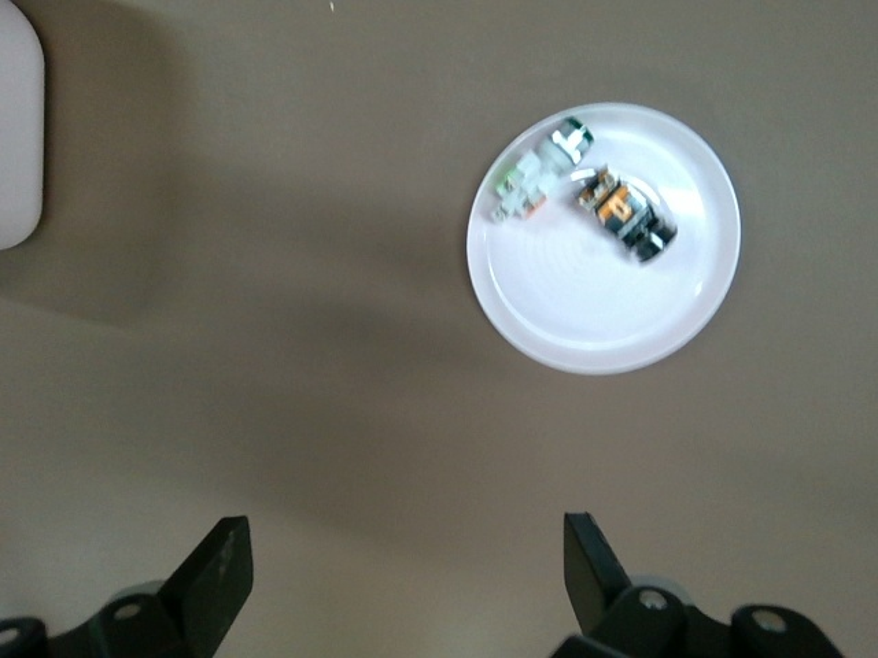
Operator: Tool tip moves 40 cm along its heading. Still short of the plate at x=590, y=320 afterwards? (yes/no)
Robot: no
Operator: side-to-side offset of the plate at x=590, y=320 from fingertips
(Unit: centimeters) Round it.
Robot: right: 12 cm
Operator: Quick check: fingertips to the switch at x=623, y=214, along the approach axis, how far? (Unit: centimeters) Round it.
Robot: 19 cm
Operator: The switch at x=623, y=214 sideways from the fingers: how far? (Unit: centimeters) Round it.
Robot: right: 13 cm
